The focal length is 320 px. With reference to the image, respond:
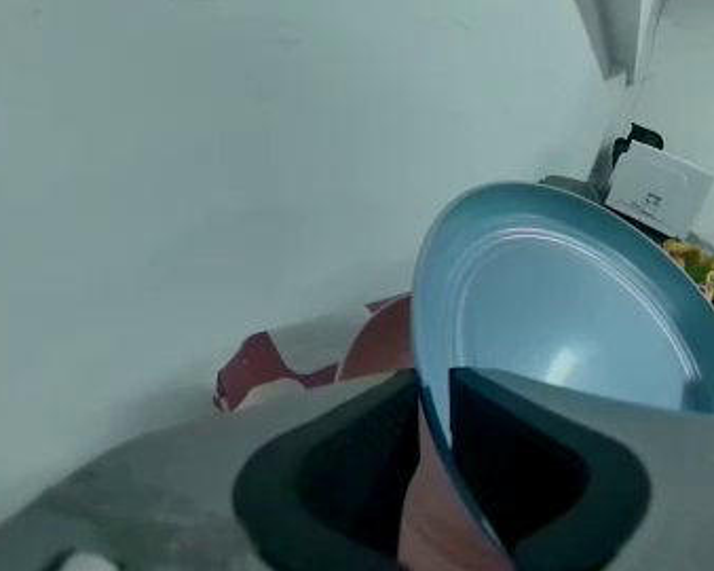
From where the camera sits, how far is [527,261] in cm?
16.2

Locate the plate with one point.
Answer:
(573,303)

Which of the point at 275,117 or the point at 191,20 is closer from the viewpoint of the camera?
the point at 191,20

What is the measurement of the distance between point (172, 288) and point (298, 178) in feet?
0.54

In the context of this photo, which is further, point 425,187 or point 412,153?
point 425,187

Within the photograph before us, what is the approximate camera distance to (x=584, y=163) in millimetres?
1623

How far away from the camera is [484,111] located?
504mm

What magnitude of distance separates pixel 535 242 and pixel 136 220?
11.50 inches

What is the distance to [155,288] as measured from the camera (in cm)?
28.4

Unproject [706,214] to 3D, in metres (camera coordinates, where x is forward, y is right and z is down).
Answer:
(1.557, 2.728, -0.385)

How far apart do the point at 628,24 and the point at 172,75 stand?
1.58 meters

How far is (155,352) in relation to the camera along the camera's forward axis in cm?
32.3

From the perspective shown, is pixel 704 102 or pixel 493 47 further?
pixel 704 102

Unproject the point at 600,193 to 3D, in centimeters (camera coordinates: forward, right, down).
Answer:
(98.8, 95.9, -32.5)

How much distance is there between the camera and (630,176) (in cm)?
73.0

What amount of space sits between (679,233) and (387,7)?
1.04 meters

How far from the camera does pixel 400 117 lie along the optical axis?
0.37 metres

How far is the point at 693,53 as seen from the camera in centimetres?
113.0
